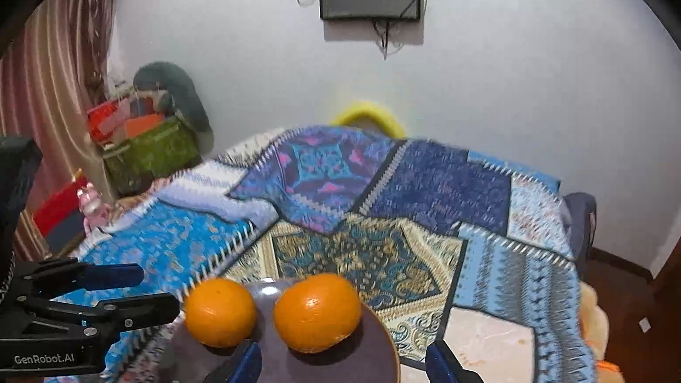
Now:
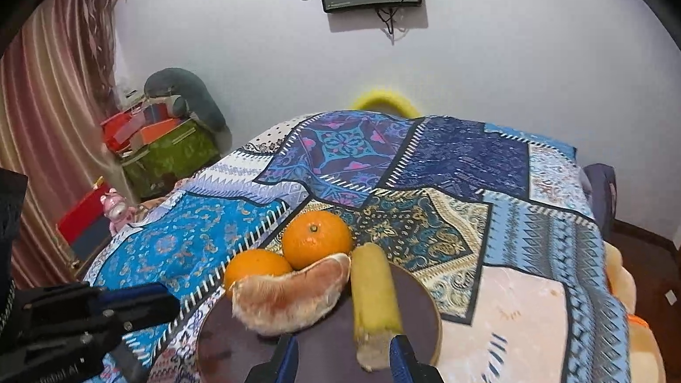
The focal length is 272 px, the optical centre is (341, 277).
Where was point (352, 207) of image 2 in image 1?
[321, 233]
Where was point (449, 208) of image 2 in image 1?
[422, 242]
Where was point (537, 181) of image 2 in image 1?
[516, 216]
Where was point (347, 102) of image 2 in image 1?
[333, 115]
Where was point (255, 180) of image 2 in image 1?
[227, 195]
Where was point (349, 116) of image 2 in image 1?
[328, 132]
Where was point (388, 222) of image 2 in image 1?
[357, 252]
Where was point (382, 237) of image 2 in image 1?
[348, 269]
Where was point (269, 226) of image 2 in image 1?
[235, 248]
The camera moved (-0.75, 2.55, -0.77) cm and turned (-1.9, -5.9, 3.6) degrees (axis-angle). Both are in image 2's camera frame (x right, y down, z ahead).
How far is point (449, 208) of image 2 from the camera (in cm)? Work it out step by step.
Match in image 1: (422, 242)
Lens distortion: too large to triangulate
Depth ≈ 30.9 cm
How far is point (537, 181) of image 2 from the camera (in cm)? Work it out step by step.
Match in image 1: (516, 216)
Lens distortion: too large to triangulate
Depth ≈ 30.2 cm
